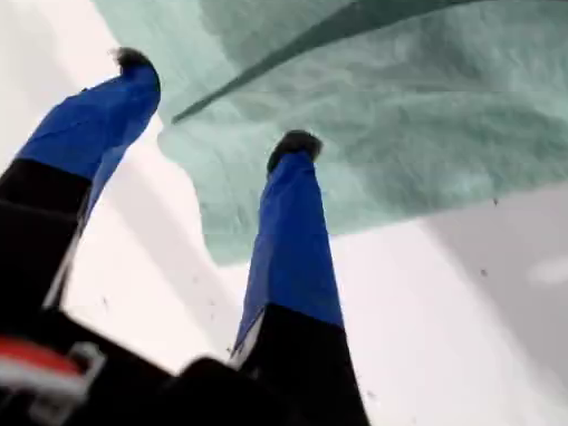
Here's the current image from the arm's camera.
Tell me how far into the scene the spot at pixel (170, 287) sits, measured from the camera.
30.3 cm
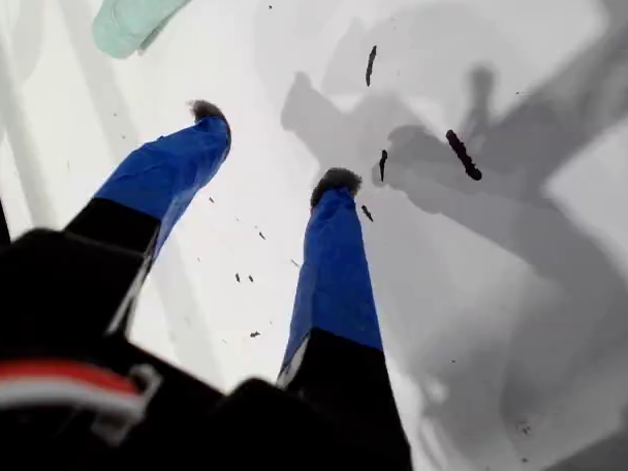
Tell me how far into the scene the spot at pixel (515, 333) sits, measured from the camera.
15.5 cm
